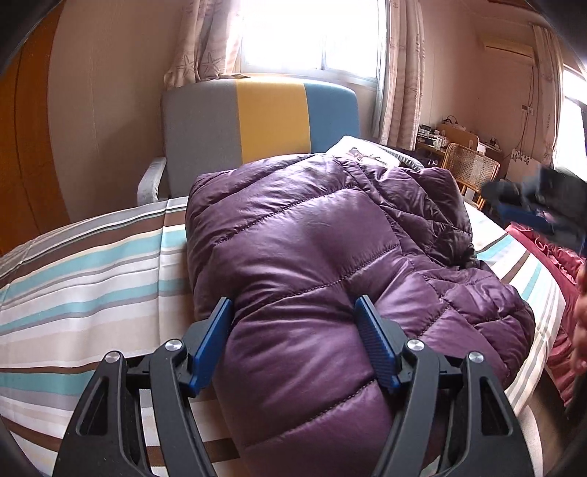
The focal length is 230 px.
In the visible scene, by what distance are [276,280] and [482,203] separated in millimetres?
1562

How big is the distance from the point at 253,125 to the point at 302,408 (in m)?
1.151

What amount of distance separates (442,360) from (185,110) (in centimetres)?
118.8

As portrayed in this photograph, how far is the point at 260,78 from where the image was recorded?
0.945m

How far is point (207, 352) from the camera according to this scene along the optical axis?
80 millimetres

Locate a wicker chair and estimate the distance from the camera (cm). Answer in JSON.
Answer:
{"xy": [473, 169], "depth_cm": 112.6}

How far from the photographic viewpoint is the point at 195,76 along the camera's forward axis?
2.893 feet

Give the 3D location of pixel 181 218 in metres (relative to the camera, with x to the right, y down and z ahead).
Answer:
(-0.187, -0.040, 0.340)

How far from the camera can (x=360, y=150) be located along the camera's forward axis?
91.6 centimetres

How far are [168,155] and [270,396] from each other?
111.8 cm

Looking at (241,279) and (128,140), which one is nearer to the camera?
(241,279)

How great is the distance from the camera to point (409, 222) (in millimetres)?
188

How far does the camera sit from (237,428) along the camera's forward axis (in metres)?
0.086

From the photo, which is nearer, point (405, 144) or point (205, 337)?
point (205, 337)

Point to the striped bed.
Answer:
(92, 294)

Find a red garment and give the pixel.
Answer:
(550,250)

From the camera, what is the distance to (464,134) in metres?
1.429

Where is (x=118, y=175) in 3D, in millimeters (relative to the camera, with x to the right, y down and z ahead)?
(-1144, -440, 1083)

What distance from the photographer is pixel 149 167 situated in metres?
0.755

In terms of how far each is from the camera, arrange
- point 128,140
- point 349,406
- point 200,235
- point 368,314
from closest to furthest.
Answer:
point 349,406
point 368,314
point 200,235
point 128,140
